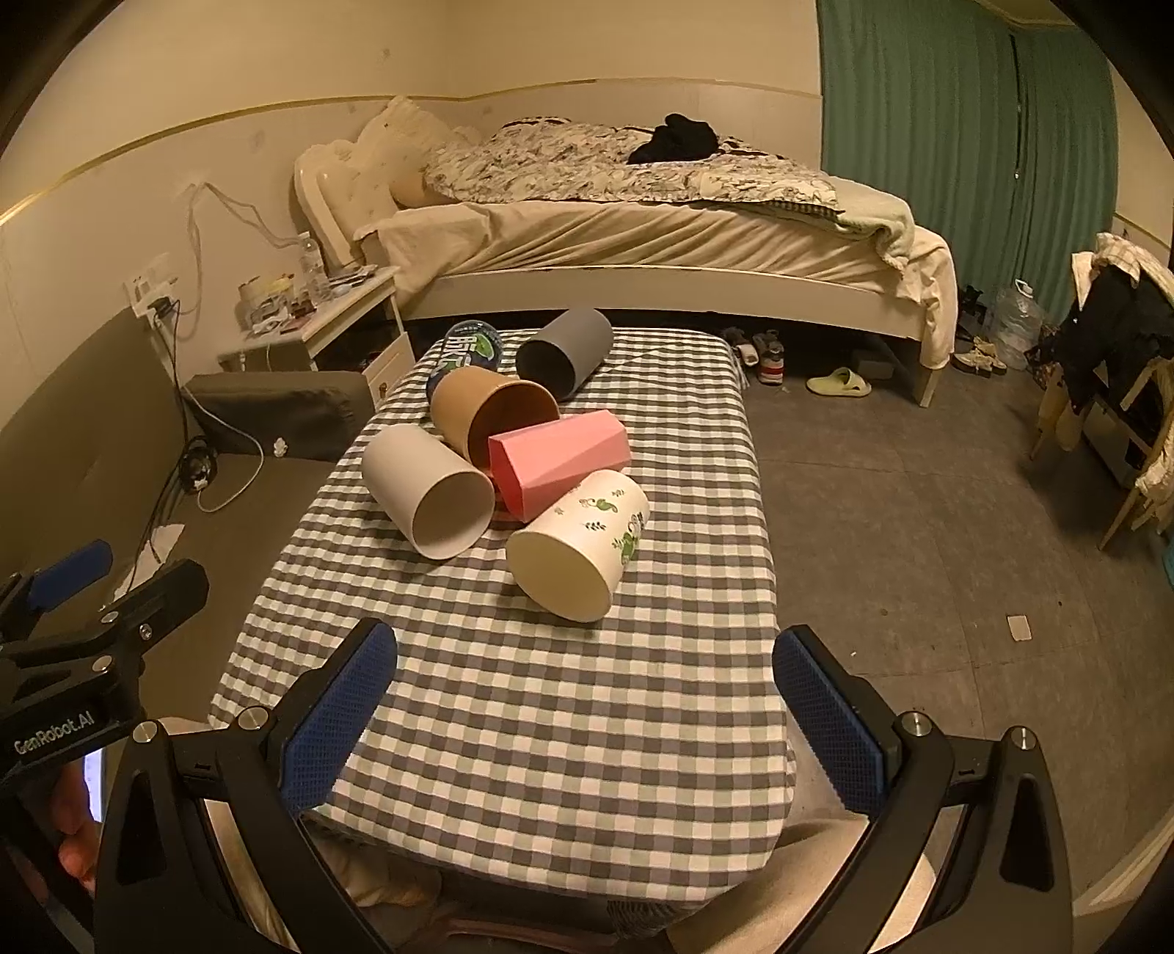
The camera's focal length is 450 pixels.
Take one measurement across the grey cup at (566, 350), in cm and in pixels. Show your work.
Physical size ~ 6.6 cm
Opposite edges: (543, 328), (591, 374)
Size in pixels = sqrt((591 - 543)**2 + (374 - 328)**2) = 66 px
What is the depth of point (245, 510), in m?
0.670
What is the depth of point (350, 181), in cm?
113.8
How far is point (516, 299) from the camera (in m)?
1.276
